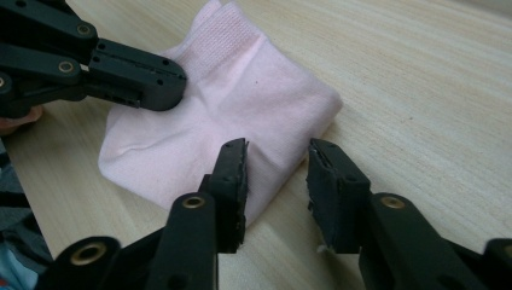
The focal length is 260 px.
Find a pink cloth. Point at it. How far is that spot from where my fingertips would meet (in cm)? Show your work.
Where the fingertips would meet: pixel (276, 160), depth ≈ 11.2 cm
Pink cloth: pixel (255, 99), depth ≈ 10.1 cm
Forward = object depth − fingertip depth = 10.1 − 11.2 = -1.1 cm
Right of the fingertips ≈ -0.9 cm
Down from the fingertips ≈ -2.4 cm
Straight-line distance = √(forward² + right² + down²) = √((-1.1)² + (-0.9)² + (-2.4)²) = 2.8 cm
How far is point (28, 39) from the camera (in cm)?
11.7
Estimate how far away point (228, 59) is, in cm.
11.4
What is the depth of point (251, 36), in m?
0.106
